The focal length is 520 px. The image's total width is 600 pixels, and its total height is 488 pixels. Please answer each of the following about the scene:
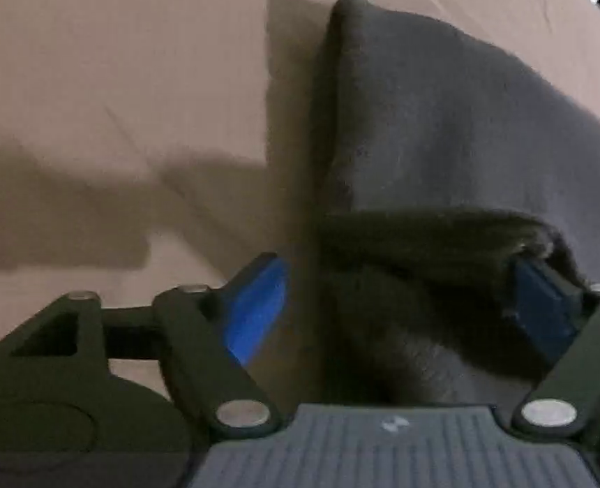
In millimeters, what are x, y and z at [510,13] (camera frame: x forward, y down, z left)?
(411, -210, -189)

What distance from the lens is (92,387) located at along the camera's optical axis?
72mm

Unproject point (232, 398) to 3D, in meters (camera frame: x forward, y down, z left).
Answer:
(0.074, 0.023, 0.010)

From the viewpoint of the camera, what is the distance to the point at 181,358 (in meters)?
0.085

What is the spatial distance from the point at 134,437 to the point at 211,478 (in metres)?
0.012

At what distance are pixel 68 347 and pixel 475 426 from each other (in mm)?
74

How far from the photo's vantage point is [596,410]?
0.062m

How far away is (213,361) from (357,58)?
182 millimetres

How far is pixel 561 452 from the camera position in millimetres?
55

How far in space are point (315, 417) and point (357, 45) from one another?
0.201m

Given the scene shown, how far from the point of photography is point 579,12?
52.9 cm

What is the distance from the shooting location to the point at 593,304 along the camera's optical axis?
0.096 meters

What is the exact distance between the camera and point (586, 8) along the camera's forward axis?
1.789 ft

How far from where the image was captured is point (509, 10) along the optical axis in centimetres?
41.2
